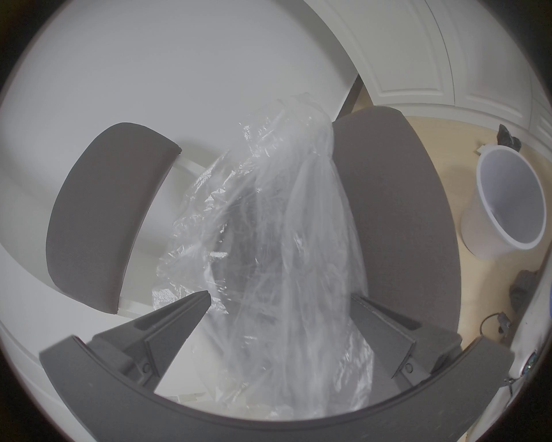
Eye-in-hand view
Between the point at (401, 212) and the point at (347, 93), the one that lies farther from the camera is the point at (347, 93).
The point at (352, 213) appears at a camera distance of 12.4 centimeters.
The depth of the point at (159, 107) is 30.0 centimeters.
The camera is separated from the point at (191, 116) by 36.5 centimeters.
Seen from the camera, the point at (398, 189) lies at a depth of 10.0 centimeters.
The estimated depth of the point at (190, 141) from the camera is 39.1 centimeters.
